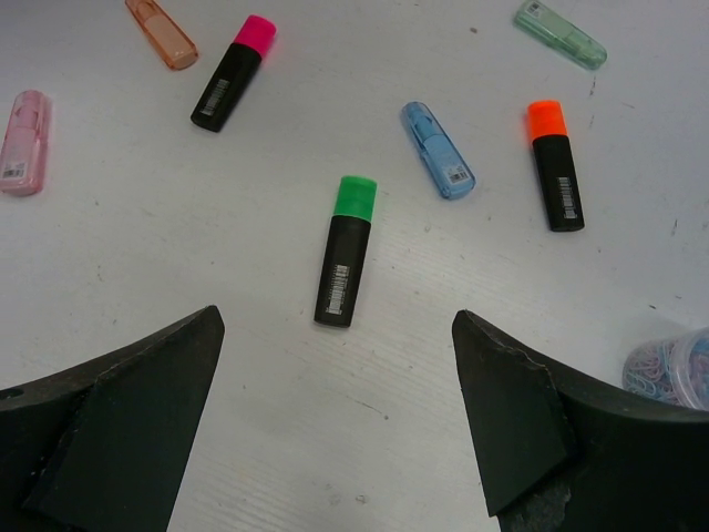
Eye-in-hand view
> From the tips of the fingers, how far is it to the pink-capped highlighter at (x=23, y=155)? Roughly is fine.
0.29 metres
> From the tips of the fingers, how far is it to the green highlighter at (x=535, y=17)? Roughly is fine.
0.36 metres
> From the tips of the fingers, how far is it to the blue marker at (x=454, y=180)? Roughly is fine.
0.20 metres
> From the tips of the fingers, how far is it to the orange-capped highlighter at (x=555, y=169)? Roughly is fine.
0.24 metres
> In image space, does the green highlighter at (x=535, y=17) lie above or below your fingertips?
above
